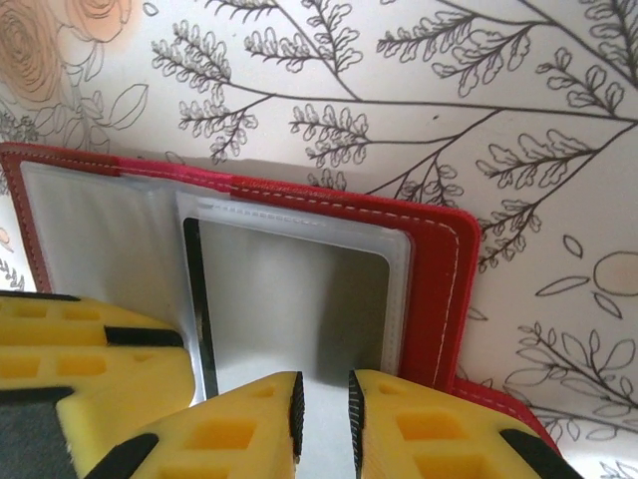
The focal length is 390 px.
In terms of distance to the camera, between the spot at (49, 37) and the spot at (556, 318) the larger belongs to the spot at (49, 37).
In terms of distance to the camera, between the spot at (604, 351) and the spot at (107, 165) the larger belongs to the spot at (107, 165).
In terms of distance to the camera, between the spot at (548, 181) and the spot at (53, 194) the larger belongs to the spot at (53, 194).
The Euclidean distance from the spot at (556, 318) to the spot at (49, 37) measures 15.4 cm.
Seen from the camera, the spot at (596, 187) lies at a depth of 6.6 cm.
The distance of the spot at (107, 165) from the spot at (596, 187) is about 12.5 cm.
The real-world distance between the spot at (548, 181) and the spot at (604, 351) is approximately 3.6 cm.
